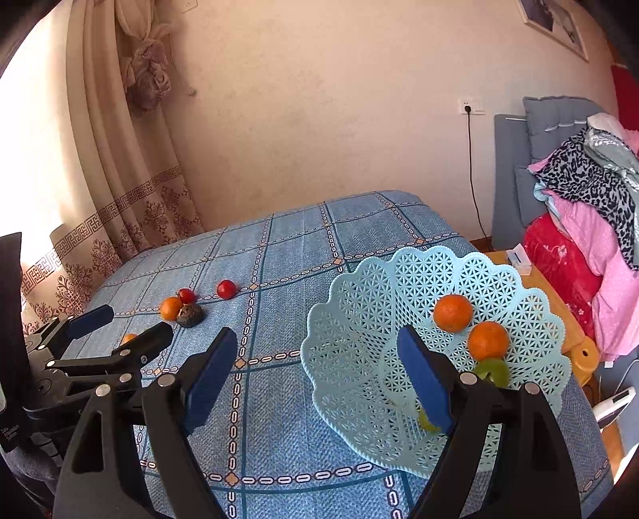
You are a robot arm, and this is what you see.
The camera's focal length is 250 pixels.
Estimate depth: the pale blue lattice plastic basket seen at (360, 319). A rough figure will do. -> 220 millimeters
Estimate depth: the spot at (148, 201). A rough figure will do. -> 759 millimeters
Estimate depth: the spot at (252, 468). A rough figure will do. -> 145 millimeters
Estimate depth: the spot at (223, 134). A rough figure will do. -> 997 millimeters
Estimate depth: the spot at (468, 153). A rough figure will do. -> 1064 millimeters
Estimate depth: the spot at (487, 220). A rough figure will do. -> 1291 millimeters
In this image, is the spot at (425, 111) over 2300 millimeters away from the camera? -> no
